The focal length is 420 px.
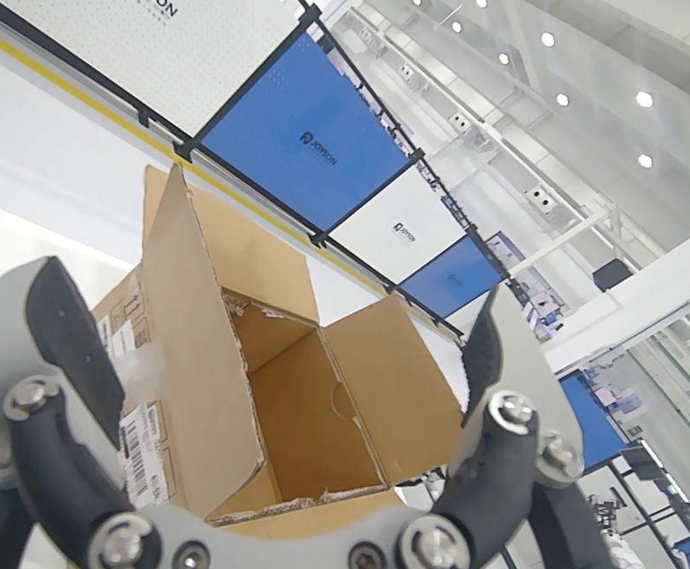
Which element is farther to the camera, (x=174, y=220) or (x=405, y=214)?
(x=405, y=214)

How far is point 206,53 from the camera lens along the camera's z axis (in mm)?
2189

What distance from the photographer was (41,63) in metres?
1.84

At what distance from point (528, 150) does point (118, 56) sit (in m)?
7.74

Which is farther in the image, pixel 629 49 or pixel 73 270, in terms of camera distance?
pixel 629 49

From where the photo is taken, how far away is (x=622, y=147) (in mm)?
7453

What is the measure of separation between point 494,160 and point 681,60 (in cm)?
291.8

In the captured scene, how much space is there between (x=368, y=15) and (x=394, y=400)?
30.162ft

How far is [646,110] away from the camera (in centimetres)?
661.8

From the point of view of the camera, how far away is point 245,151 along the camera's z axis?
278.8 cm

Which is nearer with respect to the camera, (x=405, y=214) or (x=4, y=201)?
(x=4, y=201)

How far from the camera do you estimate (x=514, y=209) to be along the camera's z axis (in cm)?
780.7

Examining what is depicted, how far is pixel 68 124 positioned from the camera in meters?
1.75

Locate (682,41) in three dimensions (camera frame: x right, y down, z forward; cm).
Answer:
(416.8, -298.8, 529.2)

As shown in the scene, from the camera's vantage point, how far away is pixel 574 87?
735.2 cm

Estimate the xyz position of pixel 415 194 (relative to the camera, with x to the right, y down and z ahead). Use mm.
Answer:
(622, -805, 3814)

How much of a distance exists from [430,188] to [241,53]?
210.9 cm

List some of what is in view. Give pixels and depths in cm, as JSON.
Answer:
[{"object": "box", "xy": [270, 366], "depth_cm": 64.6}]
